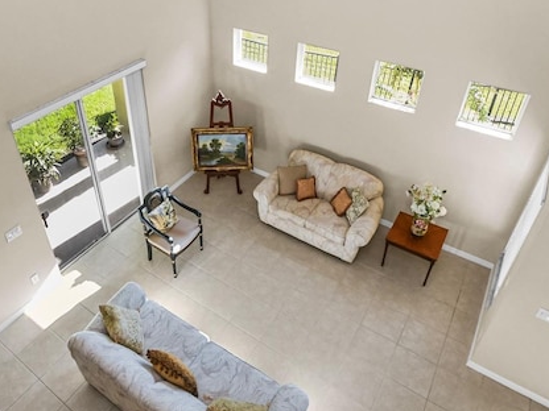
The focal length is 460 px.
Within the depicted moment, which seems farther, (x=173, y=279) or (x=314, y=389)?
(x=173, y=279)

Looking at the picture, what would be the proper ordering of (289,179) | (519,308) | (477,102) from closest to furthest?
(519,308) < (477,102) < (289,179)

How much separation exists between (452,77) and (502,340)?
3192 mm

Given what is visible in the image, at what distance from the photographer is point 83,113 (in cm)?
581

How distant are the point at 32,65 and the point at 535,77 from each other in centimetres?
564

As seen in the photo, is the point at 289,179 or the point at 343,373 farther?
the point at 289,179

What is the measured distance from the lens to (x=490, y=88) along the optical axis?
19.1 feet

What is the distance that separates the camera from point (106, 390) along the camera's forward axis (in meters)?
4.90

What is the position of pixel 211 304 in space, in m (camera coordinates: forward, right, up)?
(6.26, -0.85, -1.34)

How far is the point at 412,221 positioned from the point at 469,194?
2.86 ft

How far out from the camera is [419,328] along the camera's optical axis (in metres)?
6.12

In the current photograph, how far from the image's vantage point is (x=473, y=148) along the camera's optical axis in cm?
614

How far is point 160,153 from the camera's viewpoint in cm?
744

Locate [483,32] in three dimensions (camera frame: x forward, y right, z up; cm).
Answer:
(530, 245, 204)

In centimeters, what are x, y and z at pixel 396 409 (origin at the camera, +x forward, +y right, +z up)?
(528, 136, -227)

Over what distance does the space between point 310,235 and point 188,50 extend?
3.45m

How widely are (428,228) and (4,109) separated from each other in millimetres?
5597

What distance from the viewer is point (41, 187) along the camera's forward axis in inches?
301

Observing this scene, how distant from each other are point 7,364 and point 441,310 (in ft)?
18.1

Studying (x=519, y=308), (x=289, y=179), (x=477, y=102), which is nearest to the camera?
(x=519, y=308)

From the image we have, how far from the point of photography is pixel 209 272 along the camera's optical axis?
6693mm

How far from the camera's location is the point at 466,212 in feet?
22.1

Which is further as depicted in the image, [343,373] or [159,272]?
[159,272]
